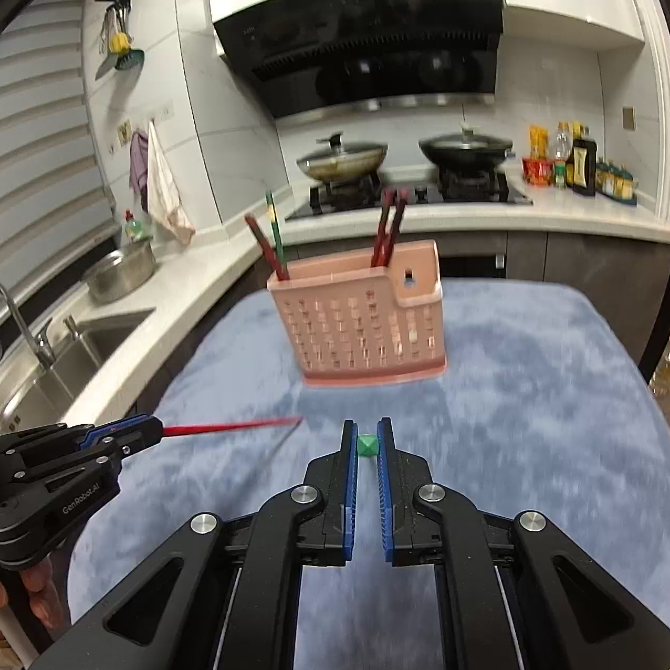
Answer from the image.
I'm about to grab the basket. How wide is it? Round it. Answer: 18 centimetres or so.
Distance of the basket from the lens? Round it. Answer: The basket sits about 36 centimetres away.
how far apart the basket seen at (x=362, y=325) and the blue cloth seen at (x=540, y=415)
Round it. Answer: Approximately 22 centimetres.
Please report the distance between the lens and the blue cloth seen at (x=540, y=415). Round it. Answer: Estimated at 31 centimetres.
